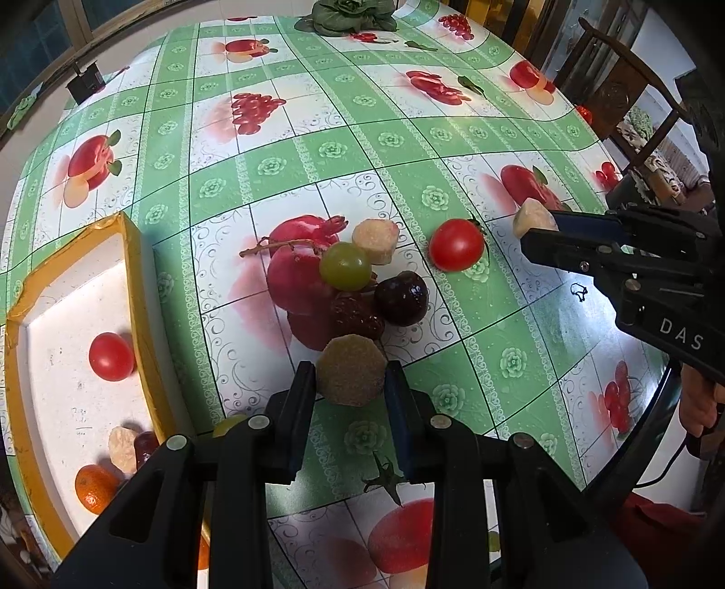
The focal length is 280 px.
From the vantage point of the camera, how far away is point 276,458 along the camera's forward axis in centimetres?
6.8

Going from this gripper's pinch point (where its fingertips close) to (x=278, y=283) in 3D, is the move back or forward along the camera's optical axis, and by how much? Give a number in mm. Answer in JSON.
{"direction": "forward", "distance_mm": 29}

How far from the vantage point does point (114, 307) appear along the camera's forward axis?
144 mm

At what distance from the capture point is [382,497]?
0.396 feet

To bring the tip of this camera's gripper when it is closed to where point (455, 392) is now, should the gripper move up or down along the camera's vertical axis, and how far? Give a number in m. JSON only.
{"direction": "down", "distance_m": 0.019}

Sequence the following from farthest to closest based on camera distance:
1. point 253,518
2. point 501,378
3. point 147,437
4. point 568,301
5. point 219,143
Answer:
point 219,143 → point 568,301 → point 501,378 → point 147,437 → point 253,518

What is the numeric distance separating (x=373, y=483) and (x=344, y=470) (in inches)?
0.69

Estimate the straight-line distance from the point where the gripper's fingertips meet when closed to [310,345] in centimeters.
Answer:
2.8

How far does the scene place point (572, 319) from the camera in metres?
0.160

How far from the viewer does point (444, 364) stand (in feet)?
0.483

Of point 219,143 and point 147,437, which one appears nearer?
point 147,437

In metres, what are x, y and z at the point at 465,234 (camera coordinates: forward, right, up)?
(0.142, 0.064, 0.034)

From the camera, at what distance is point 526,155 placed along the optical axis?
0.717ft

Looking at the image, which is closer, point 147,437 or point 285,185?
point 147,437

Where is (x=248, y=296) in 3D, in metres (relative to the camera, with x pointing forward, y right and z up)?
(0.156, -0.058, 0.000)

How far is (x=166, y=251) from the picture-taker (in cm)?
16.4

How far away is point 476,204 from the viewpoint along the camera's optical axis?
0.617ft

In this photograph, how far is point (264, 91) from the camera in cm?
23.1

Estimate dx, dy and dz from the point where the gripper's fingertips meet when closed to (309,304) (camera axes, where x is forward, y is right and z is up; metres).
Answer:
(0.025, -0.022, 0.031)

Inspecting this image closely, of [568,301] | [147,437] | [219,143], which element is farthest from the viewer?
[219,143]

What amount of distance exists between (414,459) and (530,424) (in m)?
0.123

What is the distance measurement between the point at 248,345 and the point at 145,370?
0.198ft

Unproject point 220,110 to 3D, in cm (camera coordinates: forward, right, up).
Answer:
(21.9, -13.2, 19.3)

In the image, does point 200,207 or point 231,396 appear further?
point 200,207

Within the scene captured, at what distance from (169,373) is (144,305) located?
0.039 metres

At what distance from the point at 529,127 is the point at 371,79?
0.653 ft

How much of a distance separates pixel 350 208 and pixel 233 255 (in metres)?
0.082
